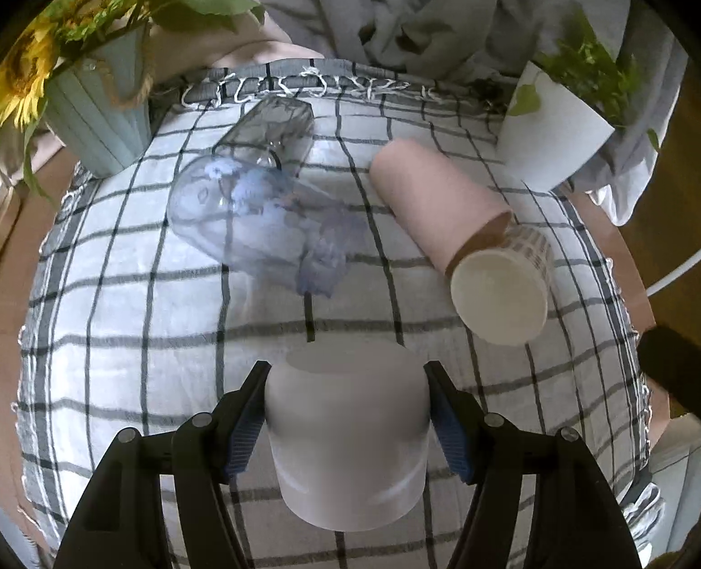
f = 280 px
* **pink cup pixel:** (437, 209)
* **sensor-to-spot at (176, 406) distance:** 0.140 m
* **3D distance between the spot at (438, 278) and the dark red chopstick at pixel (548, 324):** no dark red chopstick in this image
